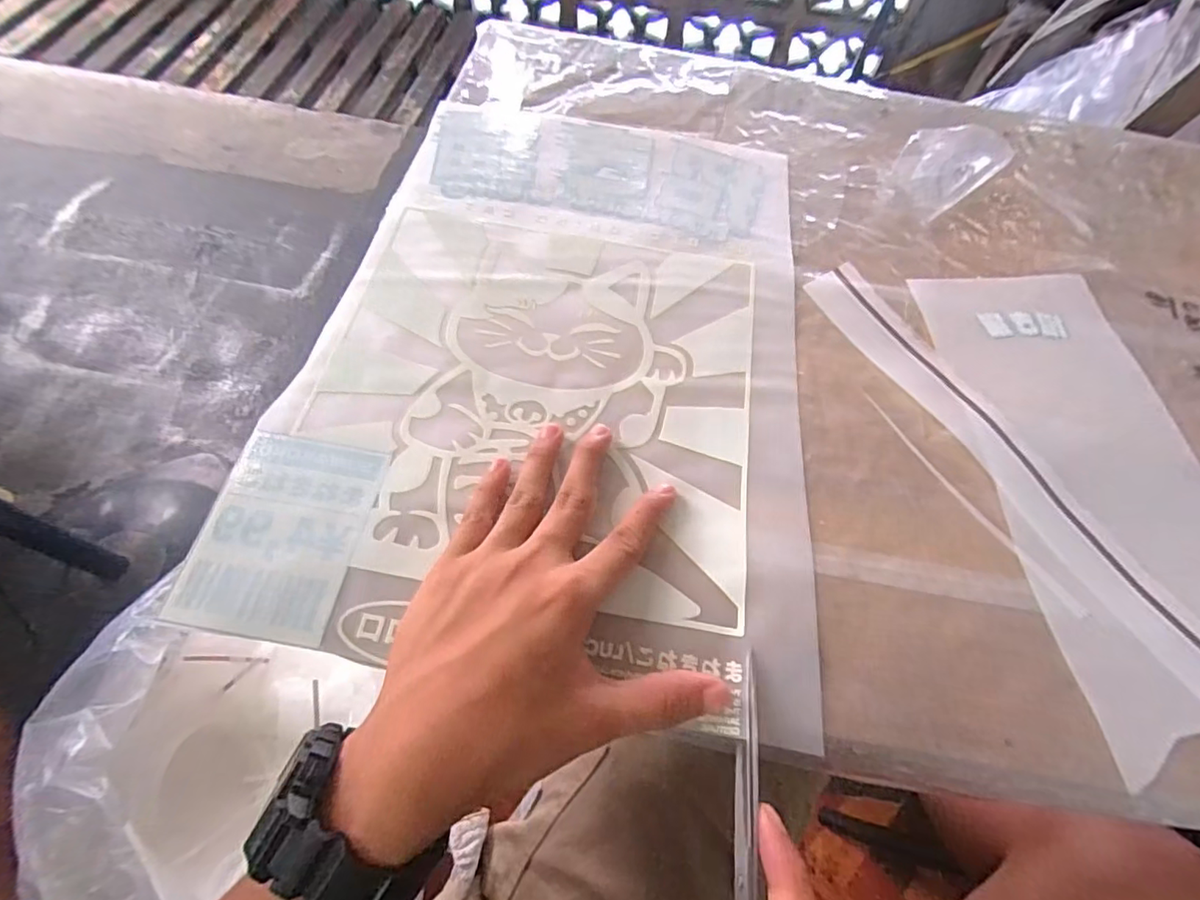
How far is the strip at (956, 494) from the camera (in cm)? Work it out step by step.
Opposite edges: (864, 397), (1082, 615)
Physical span ≈ 16.9 cm
Span in pixels = √((1082 − 864)² + (615 − 397)²) = 308 px
Focal length ≈ 540 px
Distance = focal length × physical span / span in pixels = 540 × 16.9 / 308 = 29.6 cm
